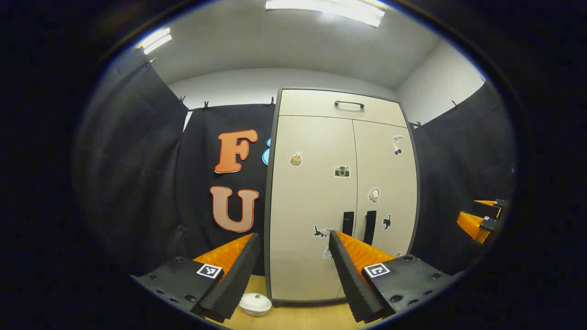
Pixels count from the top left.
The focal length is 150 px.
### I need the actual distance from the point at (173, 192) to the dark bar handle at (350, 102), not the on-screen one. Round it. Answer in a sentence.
The straight-line distance between the point at (173, 192) and the dark bar handle at (350, 102) is 116 centimeters.

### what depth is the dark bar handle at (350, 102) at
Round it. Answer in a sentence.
The camera depth at the dark bar handle at (350, 102) is 49 centimeters.

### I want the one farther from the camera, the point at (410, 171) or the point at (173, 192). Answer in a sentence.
When the point at (410, 171) and the point at (173, 192) are compared by camera distance, the farther is the point at (173, 192).

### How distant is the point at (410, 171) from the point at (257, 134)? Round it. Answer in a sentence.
Measured point to point, the point at (257, 134) and the point at (410, 171) are 91 centimeters apart.

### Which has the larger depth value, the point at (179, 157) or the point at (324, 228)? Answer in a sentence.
Of the point at (179, 157) and the point at (324, 228), the more remote from the camera is the point at (179, 157).

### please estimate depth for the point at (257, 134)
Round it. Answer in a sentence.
From the lens, the point at (257, 134) is about 97 centimeters away.

